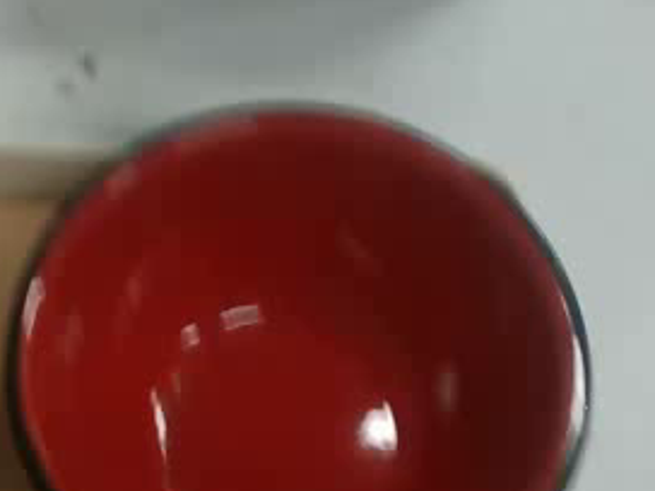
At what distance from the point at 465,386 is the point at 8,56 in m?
0.195

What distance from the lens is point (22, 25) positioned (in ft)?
1.652

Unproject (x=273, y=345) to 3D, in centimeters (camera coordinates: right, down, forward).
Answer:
(-1.6, 3.0, 44.5)

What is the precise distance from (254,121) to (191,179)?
0.024 metres

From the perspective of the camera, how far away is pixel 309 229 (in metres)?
0.440

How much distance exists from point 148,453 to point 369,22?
7.01 inches

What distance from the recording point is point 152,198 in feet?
1.376

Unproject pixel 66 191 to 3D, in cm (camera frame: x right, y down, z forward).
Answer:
(-8.5, -1.8, 47.3)

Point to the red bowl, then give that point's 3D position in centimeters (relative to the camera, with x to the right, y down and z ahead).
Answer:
(297, 369), at (-0.9, 3.8, 44.2)

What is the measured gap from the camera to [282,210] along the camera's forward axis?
0.436 meters

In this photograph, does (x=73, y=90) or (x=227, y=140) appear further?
(x=73, y=90)

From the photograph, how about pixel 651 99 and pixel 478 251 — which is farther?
pixel 651 99

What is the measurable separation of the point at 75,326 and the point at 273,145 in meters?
0.077

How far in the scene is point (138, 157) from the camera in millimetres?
413

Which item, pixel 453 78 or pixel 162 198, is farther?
pixel 453 78

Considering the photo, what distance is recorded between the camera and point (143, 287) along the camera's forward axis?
0.430 metres

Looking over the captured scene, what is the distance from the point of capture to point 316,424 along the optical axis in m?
0.435

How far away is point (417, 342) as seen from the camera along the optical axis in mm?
441
